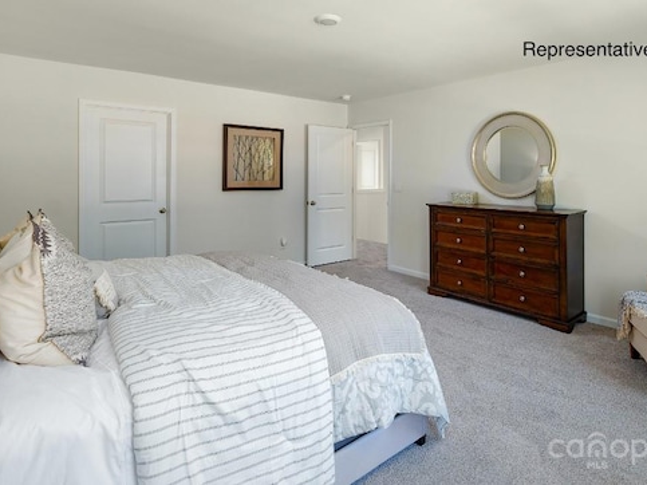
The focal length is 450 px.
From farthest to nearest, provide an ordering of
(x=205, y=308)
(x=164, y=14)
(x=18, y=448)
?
(x=164, y=14) → (x=205, y=308) → (x=18, y=448)

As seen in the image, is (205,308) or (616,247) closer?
(205,308)

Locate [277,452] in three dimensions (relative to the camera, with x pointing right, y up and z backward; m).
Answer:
(-0.14, -0.64, -1.38)

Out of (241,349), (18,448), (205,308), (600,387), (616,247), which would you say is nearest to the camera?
(18,448)

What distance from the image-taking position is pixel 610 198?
3536 mm

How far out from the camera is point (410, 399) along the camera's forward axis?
182 centimetres

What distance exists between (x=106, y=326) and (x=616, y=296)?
376cm

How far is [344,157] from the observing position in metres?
6.31

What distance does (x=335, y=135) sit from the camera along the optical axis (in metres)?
6.18

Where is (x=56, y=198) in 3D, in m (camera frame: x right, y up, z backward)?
(-2.48, 0.41, -4.38)

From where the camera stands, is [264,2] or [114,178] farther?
[114,178]

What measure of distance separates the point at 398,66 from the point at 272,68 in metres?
1.20

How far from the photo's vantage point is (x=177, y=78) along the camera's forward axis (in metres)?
4.82

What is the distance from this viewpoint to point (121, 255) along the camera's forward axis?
4787mm

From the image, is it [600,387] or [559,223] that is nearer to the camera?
[600,387]

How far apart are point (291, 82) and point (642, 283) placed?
3850mm

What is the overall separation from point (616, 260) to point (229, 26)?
11.5ft

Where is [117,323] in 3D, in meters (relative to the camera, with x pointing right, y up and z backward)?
(-0.72, -0.28, -1.62)

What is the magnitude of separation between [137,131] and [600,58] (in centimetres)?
436

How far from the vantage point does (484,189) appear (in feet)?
14.8

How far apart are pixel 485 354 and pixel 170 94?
4.04m

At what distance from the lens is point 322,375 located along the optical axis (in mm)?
1486

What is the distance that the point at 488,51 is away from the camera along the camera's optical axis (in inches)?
140
